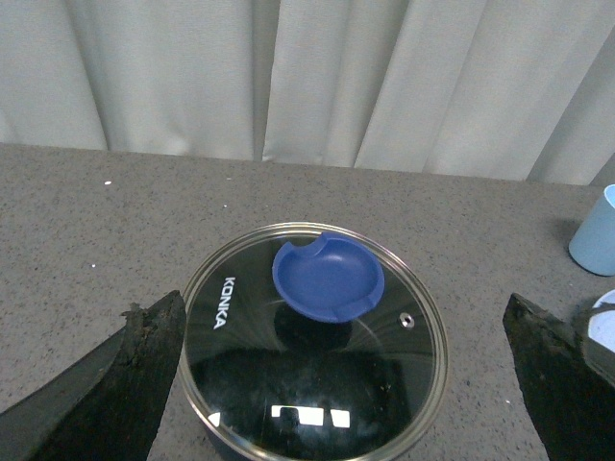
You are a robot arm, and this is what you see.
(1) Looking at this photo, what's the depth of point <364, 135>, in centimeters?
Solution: 50 centimeters
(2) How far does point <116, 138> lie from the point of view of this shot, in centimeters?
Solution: 49 centimeters
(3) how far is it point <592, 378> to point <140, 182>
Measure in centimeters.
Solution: 46 centimeters
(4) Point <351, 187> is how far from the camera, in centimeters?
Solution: 50 centimeters
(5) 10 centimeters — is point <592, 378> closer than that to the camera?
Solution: yep
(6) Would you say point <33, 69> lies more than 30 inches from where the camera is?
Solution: nope
